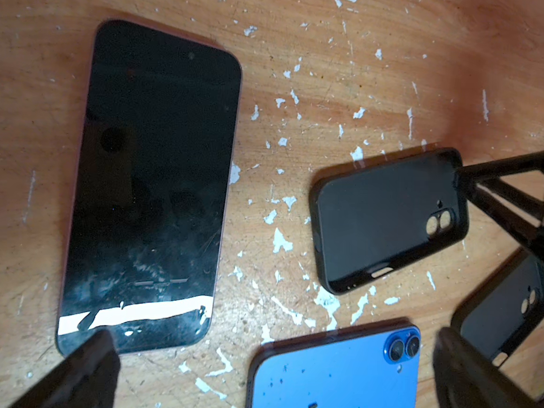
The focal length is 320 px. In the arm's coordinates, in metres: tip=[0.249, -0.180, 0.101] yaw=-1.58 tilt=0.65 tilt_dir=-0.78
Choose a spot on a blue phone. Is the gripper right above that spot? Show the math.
Blue phone: pixel (333, 384)
Going straight down, the gripper lands at: (193, 267)
Gap right in the picture ≈ 0.094 m
Gap up in the picture ≈ -0.089 m
Picture right, in the arm's axes = (cos(yaw), sin(yaw)) = (cos(-1.58), sin(-1.58)) = (-0.009, -1.000)
Picture up, in the arm's axes = (-sin(yaw), cos(yaw)) = (1.000, -0.009)
Move = gap right × picture right + gap up × picture up = 0.094 × (-0.009, -1.000) + (-0.089) × (1.000, -0.009) = (-0.090, -0.093) m
New position = tip + move = (0.249, -0.180) + (-0.090, -0.093) = (0.159, -0.273) m
Distance to move = √((-0.090)² + (-0.093)²) = 0.129 m
Lined up (within 0.02 m)? 0.129 ≥ 0.02, so no
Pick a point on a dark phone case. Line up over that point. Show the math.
Dark phone case: pixel (489, 320)
Going straight down, the gripper lands at: (193, 267)
Gap right in the picture ≈ 0.281 m
Gap up in the picture ≈ -0.089 m
Picture right, in the arm's axes = (cos(yaw), sin(yaw)) = (cos(-1.58), sin(-1.58)) = (-0.009, -1.000)
Picture up, in the arm's axes = (-sin(yaw), cos(yaw)) = (1.000, -0.009)
Move = gap right × picture right + gap up × picture up = 0.281 × (-0.009, -1.000) + (-0.089) × (1.000, -0.009) = (-0.092, -0.280) m
New position = tip + move = (0.249, -0.180) + (-0.092, -0.280) = (0.157, -0.460) m
Distance to move = √((-0.092)² + (-0.280)²) = 0.295 m
Already lined up (within 0.02 m)? 0.295 ≥ 0.02, so no
